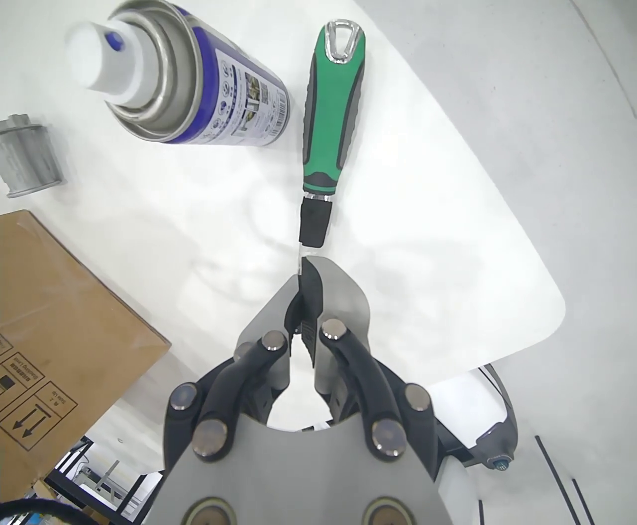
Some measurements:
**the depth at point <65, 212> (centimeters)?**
Around 23.4 centimeters.

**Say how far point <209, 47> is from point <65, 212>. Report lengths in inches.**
Around 10.8 inches.

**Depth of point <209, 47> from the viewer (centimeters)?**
Around 7.6 centimeters.

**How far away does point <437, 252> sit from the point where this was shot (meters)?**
Around 0.173 meters.

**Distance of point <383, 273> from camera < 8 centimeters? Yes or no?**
No.

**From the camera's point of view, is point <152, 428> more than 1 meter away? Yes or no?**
No.

